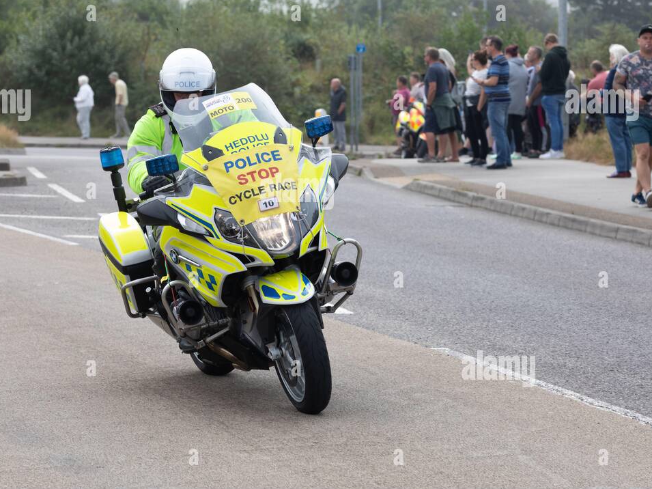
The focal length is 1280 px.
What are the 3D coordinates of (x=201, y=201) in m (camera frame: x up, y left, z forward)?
(0.21, 0.61, 6.29)

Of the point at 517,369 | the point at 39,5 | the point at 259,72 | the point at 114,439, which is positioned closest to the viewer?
the point at 114,439

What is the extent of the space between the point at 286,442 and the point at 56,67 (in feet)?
134

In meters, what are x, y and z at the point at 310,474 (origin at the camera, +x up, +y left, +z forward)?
(-0.97, 0.07, 5.42)

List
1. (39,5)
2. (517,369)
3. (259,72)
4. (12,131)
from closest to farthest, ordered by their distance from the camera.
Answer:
1. (517,369)
2. (12,131)
3. (259,72)
4. (39,5)

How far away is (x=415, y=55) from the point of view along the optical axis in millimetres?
47478

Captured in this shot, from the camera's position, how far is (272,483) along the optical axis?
5.30m

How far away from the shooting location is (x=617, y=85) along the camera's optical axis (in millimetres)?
15060

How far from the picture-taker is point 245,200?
6201mm

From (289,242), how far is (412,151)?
66.1 ft

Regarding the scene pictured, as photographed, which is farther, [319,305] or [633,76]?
[633,76]

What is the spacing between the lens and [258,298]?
20.5 ft

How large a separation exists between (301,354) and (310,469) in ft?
2.57

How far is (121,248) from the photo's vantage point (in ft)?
22.9

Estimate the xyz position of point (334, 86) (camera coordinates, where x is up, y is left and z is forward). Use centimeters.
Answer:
(398, -22, 3230)

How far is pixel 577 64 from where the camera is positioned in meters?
46.4

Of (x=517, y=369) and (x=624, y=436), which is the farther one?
(x=517, y=369)

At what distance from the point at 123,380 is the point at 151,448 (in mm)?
1507

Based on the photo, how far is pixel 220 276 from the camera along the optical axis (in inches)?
246

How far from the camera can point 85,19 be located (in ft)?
148

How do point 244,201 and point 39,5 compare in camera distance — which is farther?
point 39,5

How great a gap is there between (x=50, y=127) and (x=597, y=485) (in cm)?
4065

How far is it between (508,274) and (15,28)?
42209 mm
